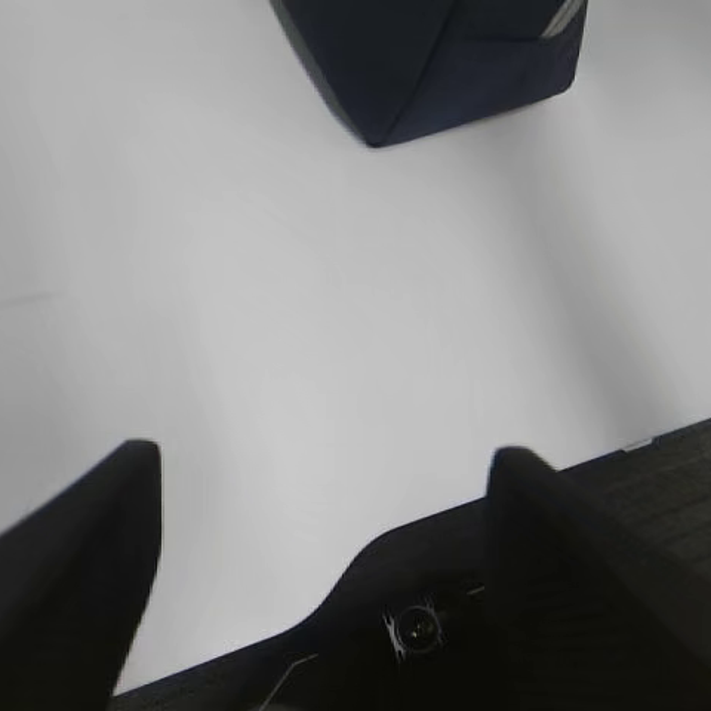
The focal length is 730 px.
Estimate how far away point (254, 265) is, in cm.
40.7
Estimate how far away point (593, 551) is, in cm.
8.5
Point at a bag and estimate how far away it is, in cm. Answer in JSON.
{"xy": [409, 70], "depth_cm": 39.0}
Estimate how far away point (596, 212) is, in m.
0.45
